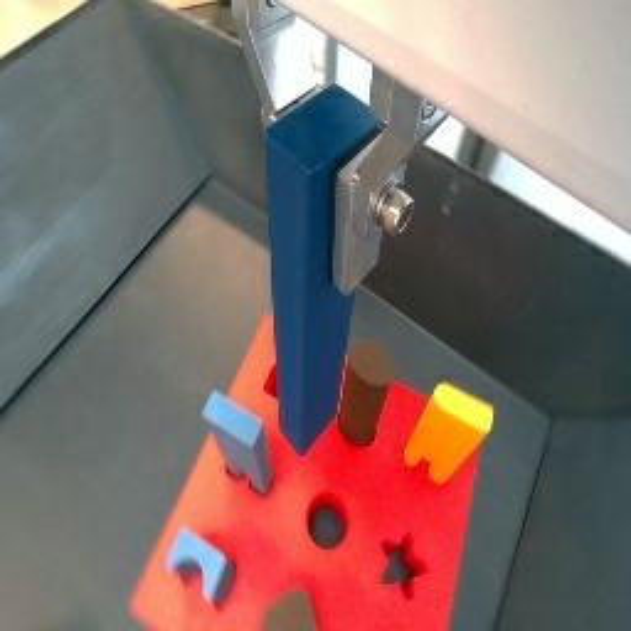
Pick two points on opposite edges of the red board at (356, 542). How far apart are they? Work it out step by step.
True span ≈ 23.0 cm
Edge pixels: (196, 467), (454, 589)
Span in the image = √((454 - 196)² + (589 - 467)²) = 285 px
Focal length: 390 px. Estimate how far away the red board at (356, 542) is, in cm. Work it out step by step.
Depth = focal length × true span / span in the image = 390 × 23.0 / 285 = 31.5 cm
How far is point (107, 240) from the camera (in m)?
0.47
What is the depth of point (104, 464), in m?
0.39
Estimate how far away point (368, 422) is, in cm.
31.3
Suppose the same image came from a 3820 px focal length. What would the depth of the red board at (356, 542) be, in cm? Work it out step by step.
Depth = focal length × true span / span in the image = 3820 × 23.0 / 285 = 308.3 cm
